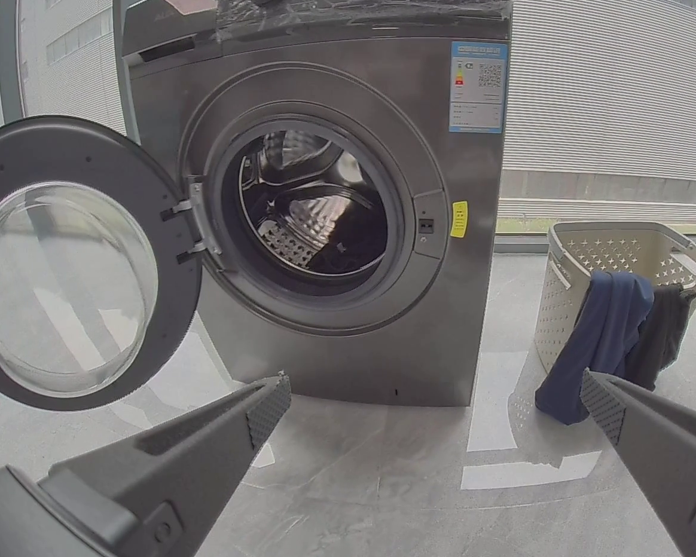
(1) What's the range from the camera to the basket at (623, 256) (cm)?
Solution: Roughly 60.7 centimeters
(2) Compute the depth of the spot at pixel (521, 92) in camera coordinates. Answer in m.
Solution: Roughly 0.849 meters
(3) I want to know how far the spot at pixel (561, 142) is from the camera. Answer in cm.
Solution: Roughly 90.7 centimeters
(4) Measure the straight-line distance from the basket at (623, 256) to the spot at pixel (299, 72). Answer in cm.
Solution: Roughly 85.9 centimeters
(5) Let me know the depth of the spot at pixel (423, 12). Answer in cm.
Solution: Roughly 25.5 centimeters
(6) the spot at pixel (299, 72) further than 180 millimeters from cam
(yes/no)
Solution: Yes
